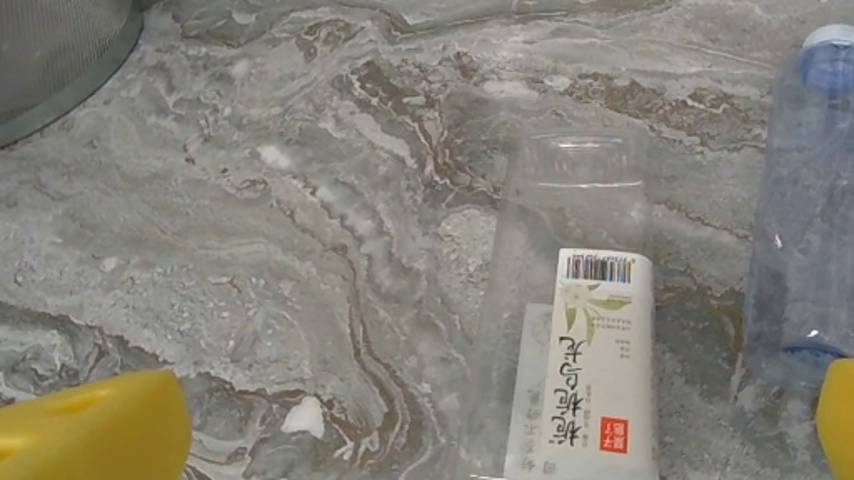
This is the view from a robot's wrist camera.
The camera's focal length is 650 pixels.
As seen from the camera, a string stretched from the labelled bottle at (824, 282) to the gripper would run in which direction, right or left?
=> left
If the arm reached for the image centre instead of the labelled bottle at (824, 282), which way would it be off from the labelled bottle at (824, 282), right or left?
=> left
